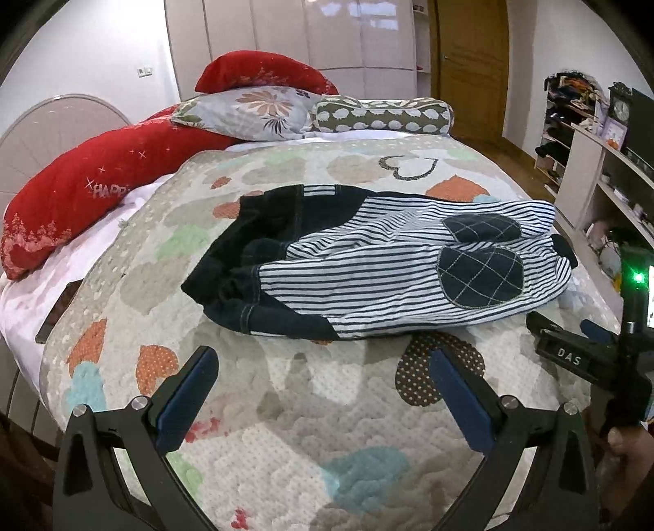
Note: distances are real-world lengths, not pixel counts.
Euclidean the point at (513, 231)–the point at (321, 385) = 27.9 centimetres.
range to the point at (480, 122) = 211.7 centimetres.
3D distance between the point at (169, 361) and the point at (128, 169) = 63.7 centimetres.
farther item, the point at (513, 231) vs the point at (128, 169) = The point at (128, 169).
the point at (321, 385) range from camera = 18.1 centimetres.
